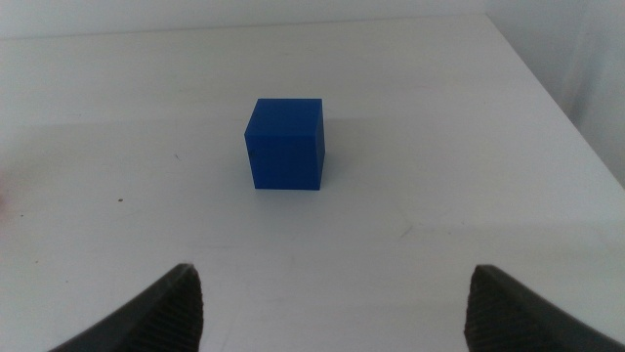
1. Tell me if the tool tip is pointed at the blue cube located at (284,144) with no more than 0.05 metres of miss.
Yes.
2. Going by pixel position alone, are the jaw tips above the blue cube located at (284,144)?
No.
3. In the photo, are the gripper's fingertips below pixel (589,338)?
No.
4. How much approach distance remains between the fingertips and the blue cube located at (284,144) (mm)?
200 millimetres.
